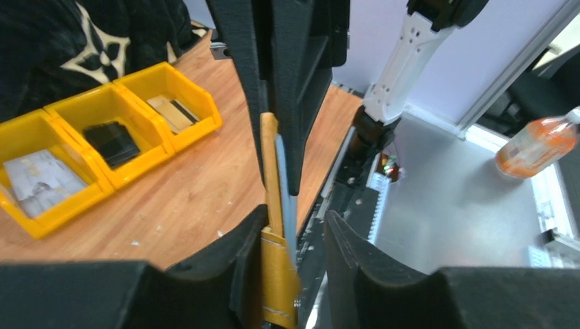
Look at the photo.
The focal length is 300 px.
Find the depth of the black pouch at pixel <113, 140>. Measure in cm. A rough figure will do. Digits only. 54
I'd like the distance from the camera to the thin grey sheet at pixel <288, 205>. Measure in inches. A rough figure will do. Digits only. 5
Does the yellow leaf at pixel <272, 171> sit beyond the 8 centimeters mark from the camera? Yes.
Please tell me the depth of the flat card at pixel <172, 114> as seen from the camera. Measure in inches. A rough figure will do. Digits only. 24
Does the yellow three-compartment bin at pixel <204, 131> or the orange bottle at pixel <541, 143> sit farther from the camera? orange bottle
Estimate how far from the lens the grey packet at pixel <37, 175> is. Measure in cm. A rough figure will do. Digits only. 47
